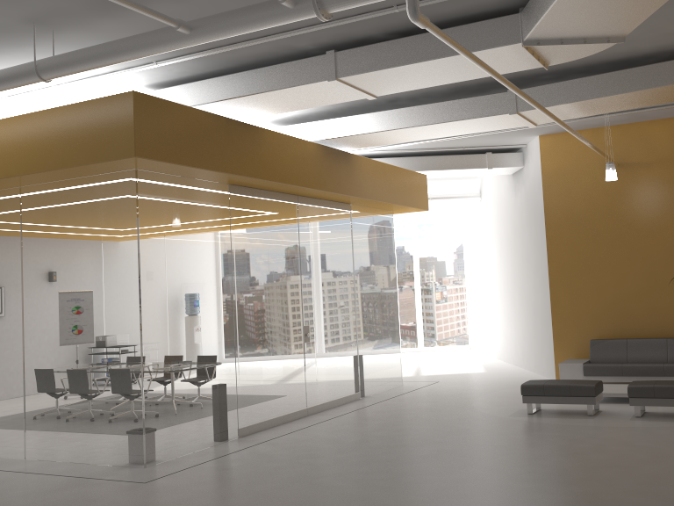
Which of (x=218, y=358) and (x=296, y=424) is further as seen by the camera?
(x=296, y=424)

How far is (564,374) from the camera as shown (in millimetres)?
12973

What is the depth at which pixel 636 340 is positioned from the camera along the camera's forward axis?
42.8 feet

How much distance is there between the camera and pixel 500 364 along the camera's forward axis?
17550 millimetres

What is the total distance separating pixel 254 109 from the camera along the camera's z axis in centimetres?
964

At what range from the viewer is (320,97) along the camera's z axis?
30.3ft

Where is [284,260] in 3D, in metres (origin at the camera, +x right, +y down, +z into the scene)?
(-0.76, 0.11, 11.33)

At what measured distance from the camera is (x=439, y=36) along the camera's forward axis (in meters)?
6.07

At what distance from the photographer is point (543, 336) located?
48.2 feet

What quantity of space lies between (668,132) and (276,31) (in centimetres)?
822

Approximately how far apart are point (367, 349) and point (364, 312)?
0.63 metres

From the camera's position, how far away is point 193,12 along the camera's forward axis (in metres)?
7.36

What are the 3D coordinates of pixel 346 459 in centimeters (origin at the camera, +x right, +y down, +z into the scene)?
(10, 222, 846)

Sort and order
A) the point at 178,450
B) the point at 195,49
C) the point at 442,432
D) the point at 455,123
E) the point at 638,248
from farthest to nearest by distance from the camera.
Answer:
the point at 638,248
the point at 455,123
the point at 442,432
the point at 178,450
the point at 195,49

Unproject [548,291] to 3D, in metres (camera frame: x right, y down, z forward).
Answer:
(3.89, 0.70, 14.19)

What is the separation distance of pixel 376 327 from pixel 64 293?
608cm

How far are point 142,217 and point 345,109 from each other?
3.98 metres

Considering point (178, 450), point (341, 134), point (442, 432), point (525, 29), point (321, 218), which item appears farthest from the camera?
point (321, 218)

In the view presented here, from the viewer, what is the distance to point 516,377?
14930mm

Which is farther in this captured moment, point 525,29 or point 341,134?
point 341,134

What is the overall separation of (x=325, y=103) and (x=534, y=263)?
7117mm

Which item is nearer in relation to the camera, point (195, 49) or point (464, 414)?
point (195, 49)

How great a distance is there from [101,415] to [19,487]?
119cm
